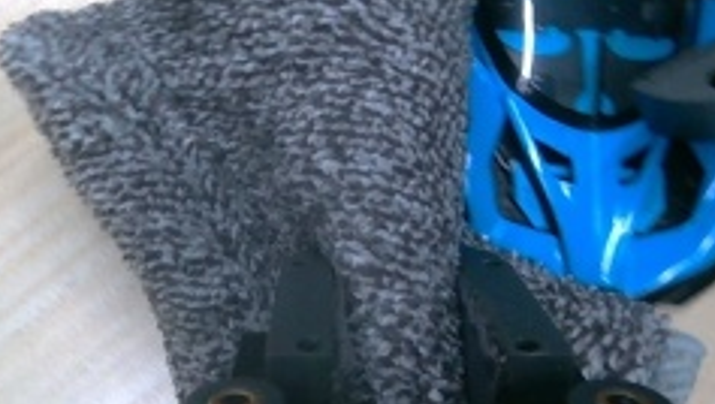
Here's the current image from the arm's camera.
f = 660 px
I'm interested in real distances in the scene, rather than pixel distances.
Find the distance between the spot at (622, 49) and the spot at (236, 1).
7.6 centimeters
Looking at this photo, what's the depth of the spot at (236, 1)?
9.0 centimeters
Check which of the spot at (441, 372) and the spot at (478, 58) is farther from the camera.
The spot at (478, 58)
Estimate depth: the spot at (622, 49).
12.8 centimeters
